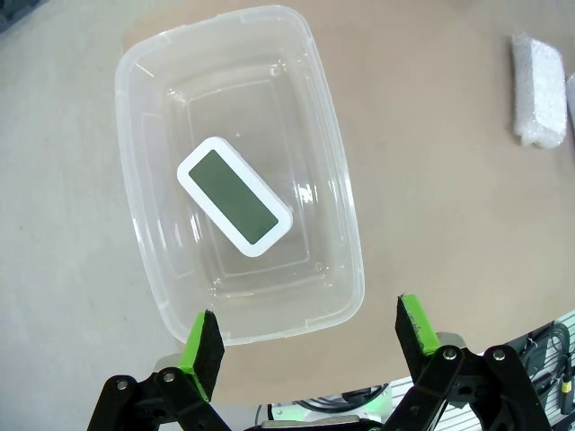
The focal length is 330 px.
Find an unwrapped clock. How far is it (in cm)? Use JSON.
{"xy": [235, 200], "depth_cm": 35.1}
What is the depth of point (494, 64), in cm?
37.3
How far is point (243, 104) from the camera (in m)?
0.39
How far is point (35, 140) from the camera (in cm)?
125.2
